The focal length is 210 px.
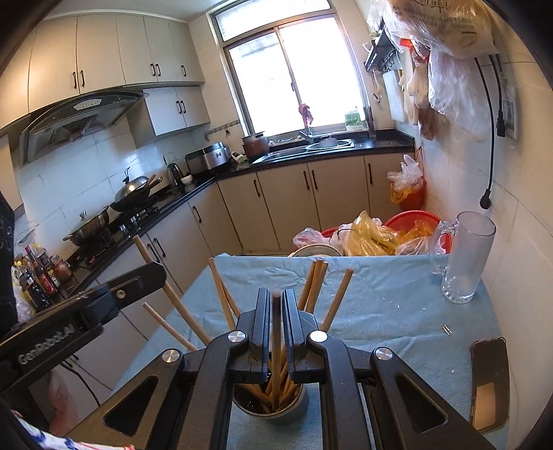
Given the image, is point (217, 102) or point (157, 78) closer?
point (157, 78)

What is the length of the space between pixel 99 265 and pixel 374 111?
2.065m

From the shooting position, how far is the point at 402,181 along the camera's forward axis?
933 mm

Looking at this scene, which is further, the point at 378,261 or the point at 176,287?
the point at 176,287

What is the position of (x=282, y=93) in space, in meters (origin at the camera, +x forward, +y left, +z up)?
(1.612, -0.093, 1.323)

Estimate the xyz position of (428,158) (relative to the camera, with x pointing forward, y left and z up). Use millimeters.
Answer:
(791, -775, 400)

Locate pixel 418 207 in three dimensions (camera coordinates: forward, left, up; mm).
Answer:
(990, -823, 178)

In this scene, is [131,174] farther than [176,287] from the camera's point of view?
Yes

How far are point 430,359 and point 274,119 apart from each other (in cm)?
204.8

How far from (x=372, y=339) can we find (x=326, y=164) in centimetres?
116.3

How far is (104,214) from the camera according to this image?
91.7 cm

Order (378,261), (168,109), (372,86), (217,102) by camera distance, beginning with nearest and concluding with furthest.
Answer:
(378,261) → (372,86) → (168,109) → (217,102)

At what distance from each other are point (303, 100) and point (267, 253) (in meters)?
1.414

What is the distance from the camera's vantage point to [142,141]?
1.341 m

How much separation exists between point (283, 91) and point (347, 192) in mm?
1146

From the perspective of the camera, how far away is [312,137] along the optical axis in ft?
5.135

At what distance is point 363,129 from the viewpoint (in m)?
1.492

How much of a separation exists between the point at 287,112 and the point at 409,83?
1.386 metres

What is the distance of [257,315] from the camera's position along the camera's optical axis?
92mm

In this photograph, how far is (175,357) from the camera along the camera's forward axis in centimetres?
6.3

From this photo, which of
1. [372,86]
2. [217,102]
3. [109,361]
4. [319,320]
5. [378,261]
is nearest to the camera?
[319,320]

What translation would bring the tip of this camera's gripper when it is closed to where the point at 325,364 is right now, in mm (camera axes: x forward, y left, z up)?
(-64, -18, -8)

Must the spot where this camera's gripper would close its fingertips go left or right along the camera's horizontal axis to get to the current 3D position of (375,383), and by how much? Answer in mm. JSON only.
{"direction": "right", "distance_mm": 35}

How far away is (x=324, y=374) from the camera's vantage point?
0.214ft

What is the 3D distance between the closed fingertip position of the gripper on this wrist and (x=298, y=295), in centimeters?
30.4

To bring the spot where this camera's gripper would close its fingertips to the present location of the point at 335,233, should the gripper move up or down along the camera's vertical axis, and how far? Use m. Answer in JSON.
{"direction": "up", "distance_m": 0.061}

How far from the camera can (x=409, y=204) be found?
97.9 cm
